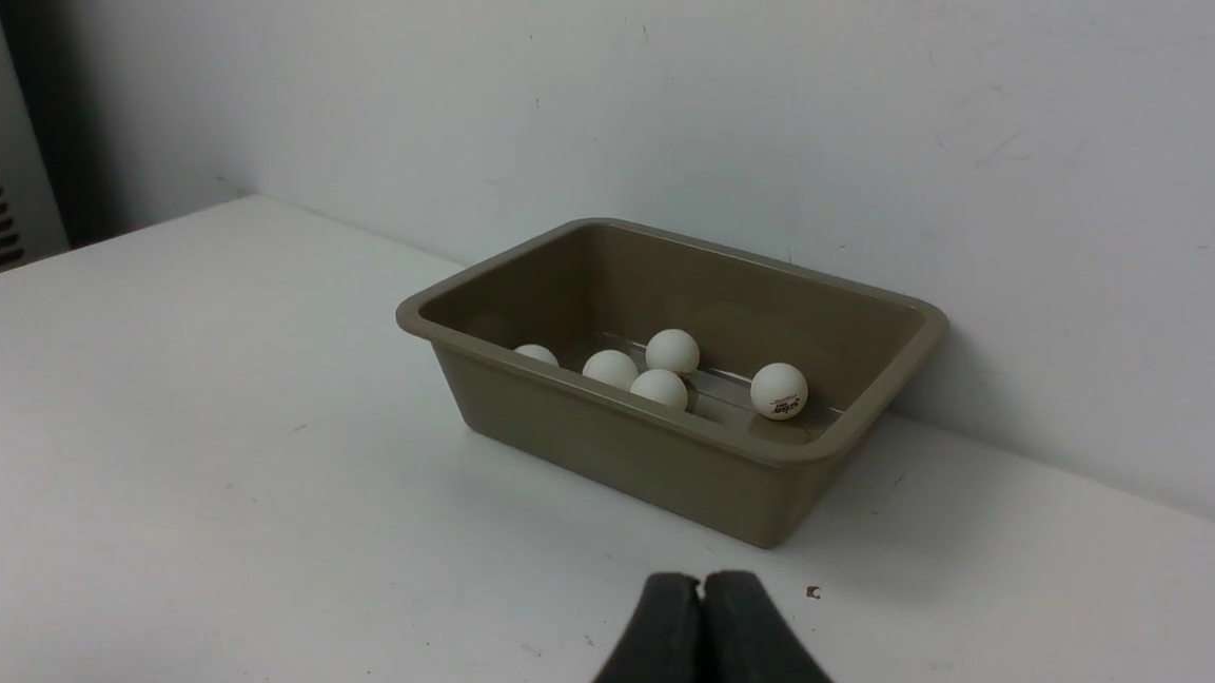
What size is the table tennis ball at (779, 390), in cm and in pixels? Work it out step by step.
True size ≈ 4.0 cm
Opposite edges: (779, 363), (779, 420)
Size in pixels = 420 - 363 = 57 px
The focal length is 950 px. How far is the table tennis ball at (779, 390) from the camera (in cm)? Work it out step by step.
Depth = focal length * true size / size in pixels = 950 * 4.0 / 57 = 66.7 cm
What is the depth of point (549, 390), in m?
0.576
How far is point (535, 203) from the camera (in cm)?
81.1
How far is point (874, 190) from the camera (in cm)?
63.6
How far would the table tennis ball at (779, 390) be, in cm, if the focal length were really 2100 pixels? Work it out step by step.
Depth = focal length * true size / size in pixels = 2100 * 4.0 / 57 = 147.4 cm
